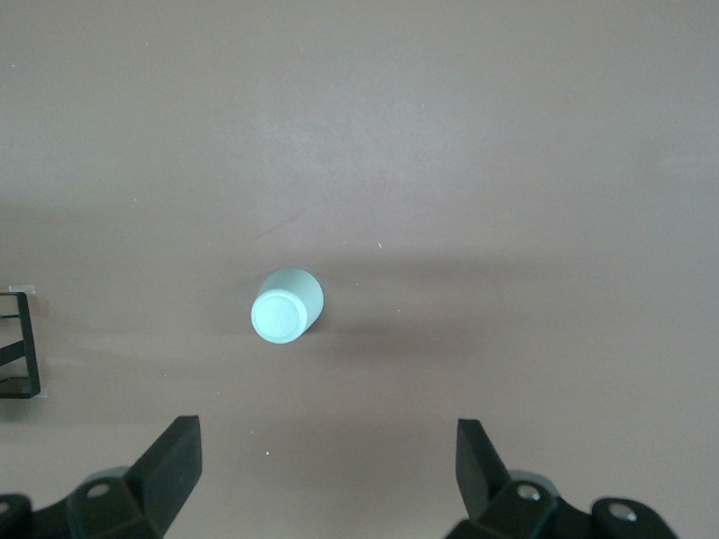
Along the camera's viewing axis, the mint cup seen at x=285, y=305 is 42.5 centimeters out.
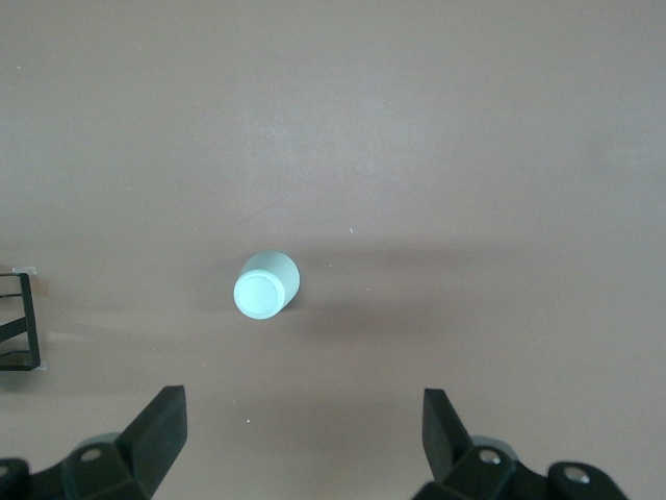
Along the camera's viewing axis, the mint green cup seen at x=265, y=288 is 43.5 centimeters out.
